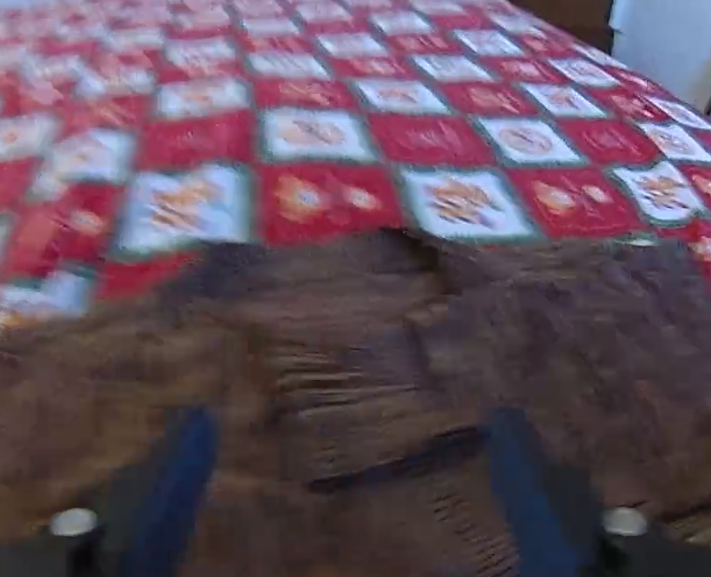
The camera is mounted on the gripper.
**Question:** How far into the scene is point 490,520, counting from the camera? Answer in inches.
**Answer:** 7.6 inches

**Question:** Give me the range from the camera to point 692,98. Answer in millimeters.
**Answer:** 1991 millimeters

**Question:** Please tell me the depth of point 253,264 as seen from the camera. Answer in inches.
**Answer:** 11.8 inches

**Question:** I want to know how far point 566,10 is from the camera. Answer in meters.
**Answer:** 2.109 meters

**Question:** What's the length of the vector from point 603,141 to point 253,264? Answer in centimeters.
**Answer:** 37.2 centimeters

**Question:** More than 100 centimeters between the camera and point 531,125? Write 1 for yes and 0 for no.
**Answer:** 0

